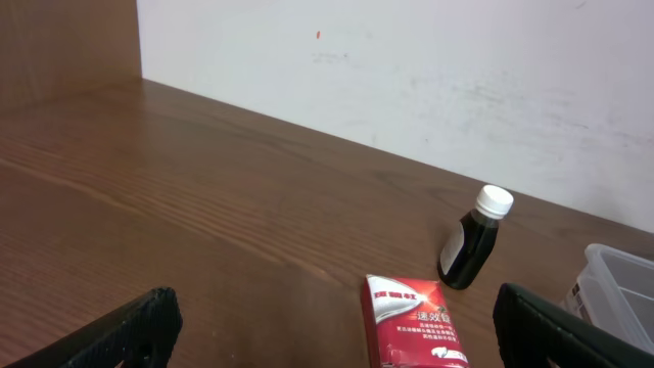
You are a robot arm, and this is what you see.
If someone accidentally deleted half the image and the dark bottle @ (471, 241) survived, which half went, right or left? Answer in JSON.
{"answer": "left"}
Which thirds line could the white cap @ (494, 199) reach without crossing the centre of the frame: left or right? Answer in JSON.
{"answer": "right"}
